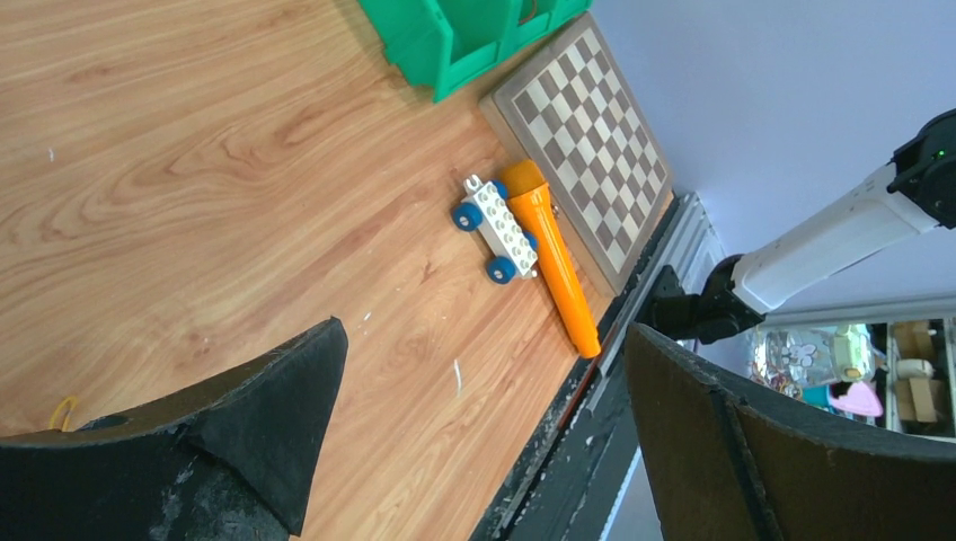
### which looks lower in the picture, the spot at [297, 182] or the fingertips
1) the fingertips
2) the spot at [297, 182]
1

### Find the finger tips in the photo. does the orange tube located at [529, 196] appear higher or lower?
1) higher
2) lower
1

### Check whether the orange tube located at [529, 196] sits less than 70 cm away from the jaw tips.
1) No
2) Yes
2

